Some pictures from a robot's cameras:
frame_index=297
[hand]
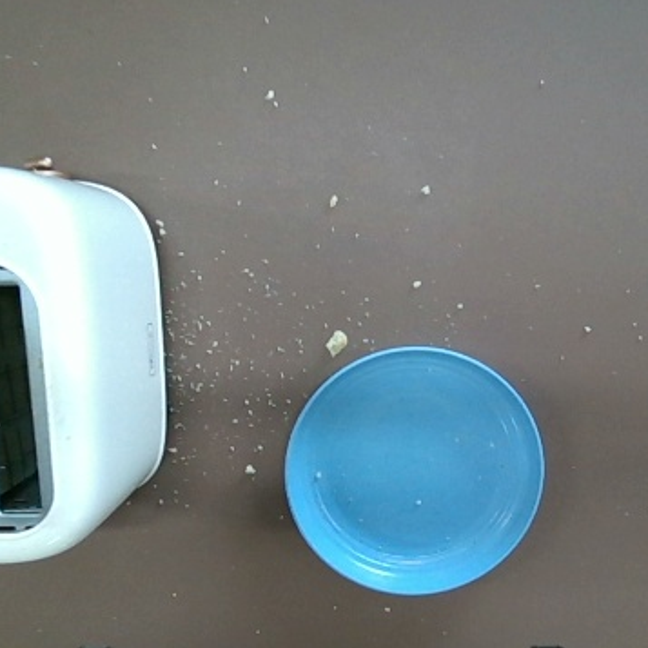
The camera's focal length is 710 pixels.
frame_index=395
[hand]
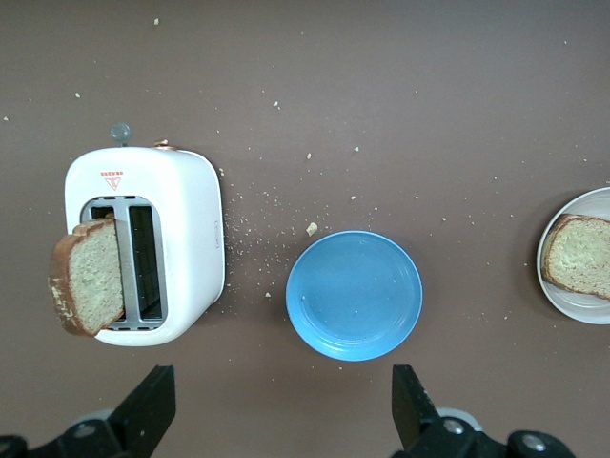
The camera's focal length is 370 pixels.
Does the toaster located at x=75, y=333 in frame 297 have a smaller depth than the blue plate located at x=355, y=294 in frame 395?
yes

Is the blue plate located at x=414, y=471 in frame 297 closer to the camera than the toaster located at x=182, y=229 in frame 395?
no

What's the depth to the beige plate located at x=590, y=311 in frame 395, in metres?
about 0.536 meters

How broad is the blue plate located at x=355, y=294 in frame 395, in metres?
about 0.198 meters

